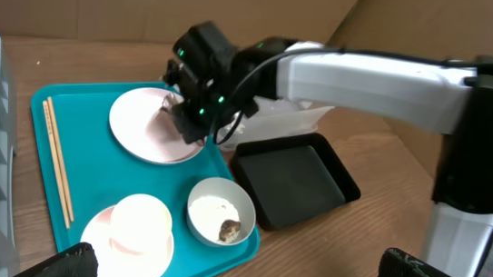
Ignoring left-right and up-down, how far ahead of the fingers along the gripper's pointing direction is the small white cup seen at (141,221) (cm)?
23.3 cm more.

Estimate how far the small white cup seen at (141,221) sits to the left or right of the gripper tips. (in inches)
For the small white cup seen at (141,221): 5.0 in left.

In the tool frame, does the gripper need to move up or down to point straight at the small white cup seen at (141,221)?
To aim directly at the small white cup seen at (141,221), the end effector must shift, in its own frame, down.

